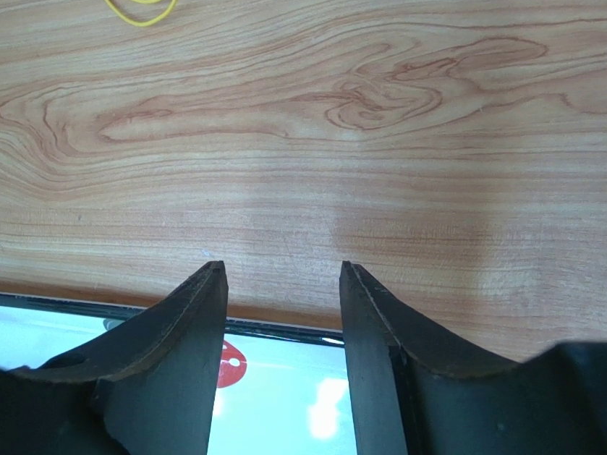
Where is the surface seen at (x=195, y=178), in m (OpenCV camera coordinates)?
(-0.052, -0.024, 0.222)

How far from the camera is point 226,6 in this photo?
20.8 cm

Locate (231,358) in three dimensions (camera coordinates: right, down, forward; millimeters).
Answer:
(-34, 62, 219)

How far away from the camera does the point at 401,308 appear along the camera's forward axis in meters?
0.10

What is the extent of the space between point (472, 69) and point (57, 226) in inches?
8.95

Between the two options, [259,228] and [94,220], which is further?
[94,220]

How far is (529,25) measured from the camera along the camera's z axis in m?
0.17

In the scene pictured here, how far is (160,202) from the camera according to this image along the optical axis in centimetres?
23.1

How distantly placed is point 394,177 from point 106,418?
0.504 ft

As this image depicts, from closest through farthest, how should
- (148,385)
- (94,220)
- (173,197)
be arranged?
(148,385) < (173,197) < (94,220)

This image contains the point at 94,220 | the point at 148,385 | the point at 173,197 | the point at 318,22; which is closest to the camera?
the point at 148,385

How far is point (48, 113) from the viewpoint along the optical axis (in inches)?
10.01

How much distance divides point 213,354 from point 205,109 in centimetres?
13.2

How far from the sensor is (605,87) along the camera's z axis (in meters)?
0.16

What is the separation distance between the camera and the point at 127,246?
0.791 feet

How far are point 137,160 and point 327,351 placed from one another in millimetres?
134

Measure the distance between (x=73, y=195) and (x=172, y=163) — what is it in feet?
0.23

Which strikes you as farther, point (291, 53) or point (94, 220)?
point (94, 220)

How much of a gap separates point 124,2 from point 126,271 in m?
0.14

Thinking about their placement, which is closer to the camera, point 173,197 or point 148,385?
point 148,385

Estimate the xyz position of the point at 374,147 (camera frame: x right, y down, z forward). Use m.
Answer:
(0.028, -0.032, 0.189)

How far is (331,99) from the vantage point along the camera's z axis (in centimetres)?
19.4

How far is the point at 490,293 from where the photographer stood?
0.18 metres
